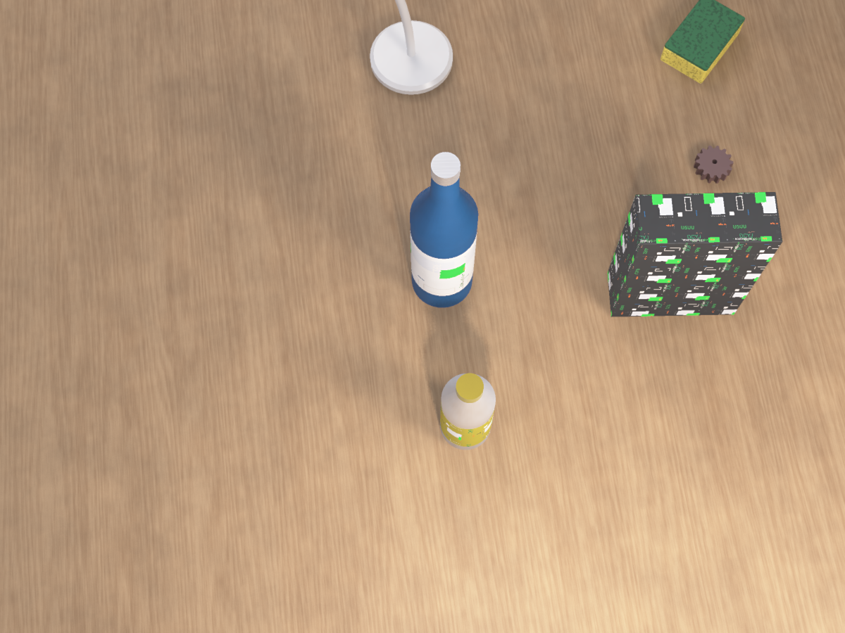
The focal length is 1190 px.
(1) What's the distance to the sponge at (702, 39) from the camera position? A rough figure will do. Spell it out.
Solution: One hundred fifty-eight centimetres
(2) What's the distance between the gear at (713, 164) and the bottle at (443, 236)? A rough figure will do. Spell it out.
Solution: Forty-four centimetres
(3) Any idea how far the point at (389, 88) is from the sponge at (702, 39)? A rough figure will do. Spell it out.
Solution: Forty-two centimetres
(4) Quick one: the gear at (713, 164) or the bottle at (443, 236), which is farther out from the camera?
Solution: The gear
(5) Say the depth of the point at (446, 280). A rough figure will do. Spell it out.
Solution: One hundred forty centimetres
